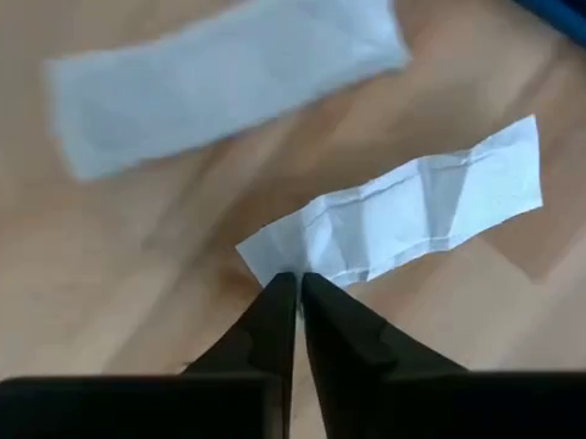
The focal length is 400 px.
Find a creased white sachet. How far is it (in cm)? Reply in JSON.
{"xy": [418, 209], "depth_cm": 9.9}
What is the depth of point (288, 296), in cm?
8.8
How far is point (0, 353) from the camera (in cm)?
9.4
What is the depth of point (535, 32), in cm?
9.0
